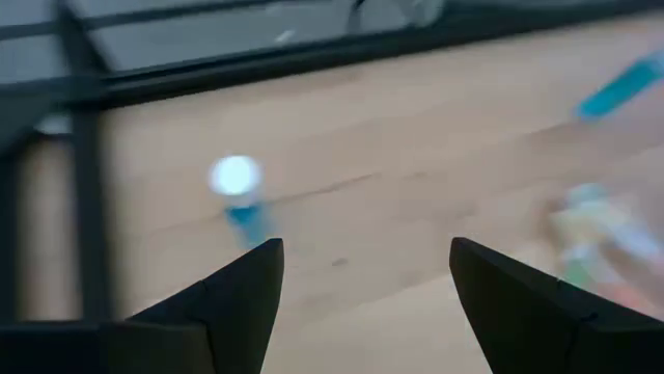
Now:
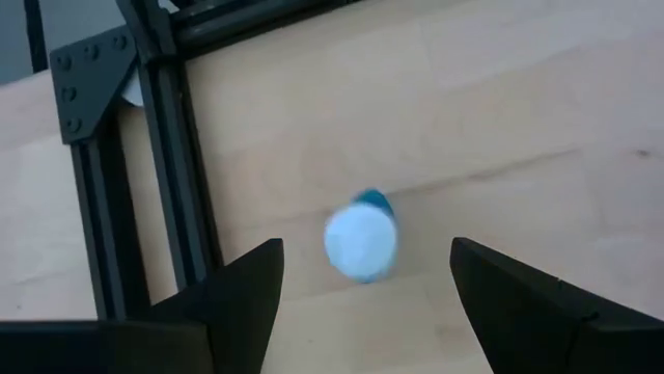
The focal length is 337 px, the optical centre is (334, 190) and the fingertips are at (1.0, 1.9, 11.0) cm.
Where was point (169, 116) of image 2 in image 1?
[85, 146]
